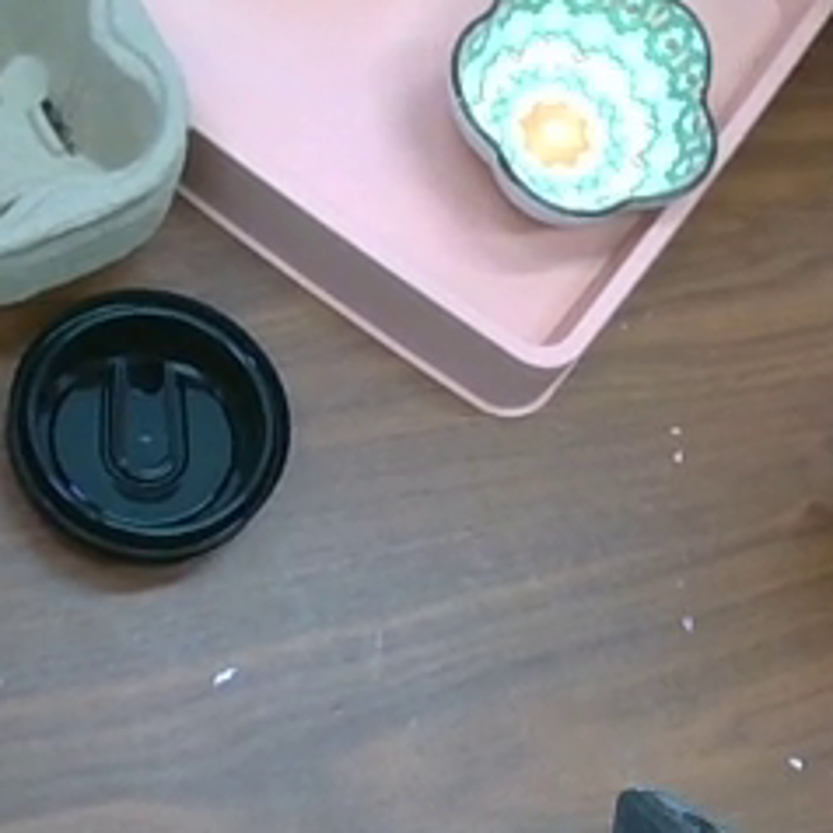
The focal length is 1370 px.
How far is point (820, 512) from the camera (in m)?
0.524
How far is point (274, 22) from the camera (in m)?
0.497
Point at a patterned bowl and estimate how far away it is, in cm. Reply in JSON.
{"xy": [579, 75], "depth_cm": 50.8}
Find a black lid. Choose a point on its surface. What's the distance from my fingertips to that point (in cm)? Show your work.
Where the fingertips would meet: at (220, 818), depth ≈ 14.8 cm
Black lid: at (145, 404), depth ≈ 45.2 cm
Forward = object depth - fingertip depth = 45.2 - 14.8 = 30.4 cm
Right of the fingertips ≈ -4.2 cm
Down from the fingertips ≈ -8.7 cm
Total distance = sqrt(forward^2 + right^2 + down^2) = sqrt(30.4^2 + (-4.2)^2 + (-8.7)^2) = 31.9 cm
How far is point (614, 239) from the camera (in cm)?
50.5
